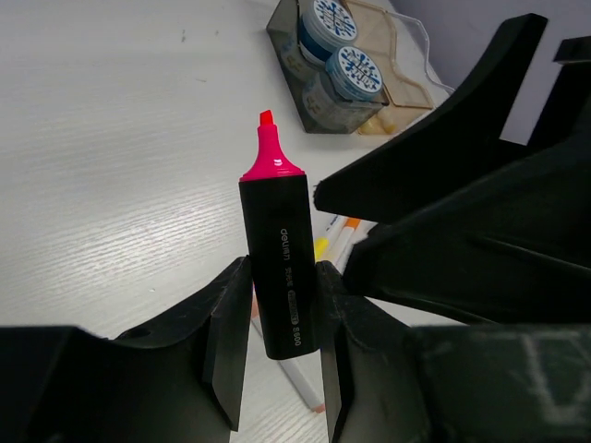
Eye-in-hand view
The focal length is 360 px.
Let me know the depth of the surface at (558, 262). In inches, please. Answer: Looks like 3.8 inches.
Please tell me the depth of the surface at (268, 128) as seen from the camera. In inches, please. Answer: Somewhere near 5.5 inches.
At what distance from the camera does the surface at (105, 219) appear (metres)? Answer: Maybe 0.258 metres.
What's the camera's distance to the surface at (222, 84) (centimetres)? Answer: It's roughly 36.4 centimetres from the lens.
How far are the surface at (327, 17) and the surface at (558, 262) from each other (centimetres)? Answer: Straight line: 36.6 centimetres.
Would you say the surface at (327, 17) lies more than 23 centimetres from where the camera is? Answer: Yes
